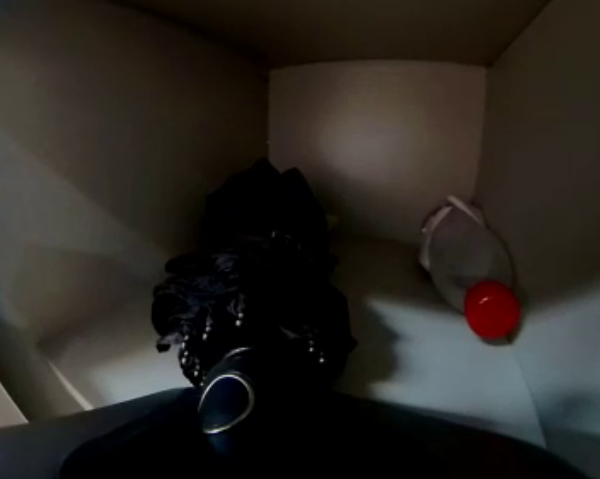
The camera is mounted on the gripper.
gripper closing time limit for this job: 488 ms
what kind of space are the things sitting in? they're inside a plain, pale box-like compartment with walls around it.
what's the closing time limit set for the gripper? the gripper's closing time limit is 488 ms.
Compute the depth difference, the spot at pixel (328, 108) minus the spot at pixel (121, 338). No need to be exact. 0.19 meters
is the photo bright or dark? it's pretty dark, with shadows over most of the scene.
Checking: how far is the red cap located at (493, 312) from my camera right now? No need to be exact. 0.13 meters
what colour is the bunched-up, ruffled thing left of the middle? black
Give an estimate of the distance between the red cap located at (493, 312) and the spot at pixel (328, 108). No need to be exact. 0.30 meters
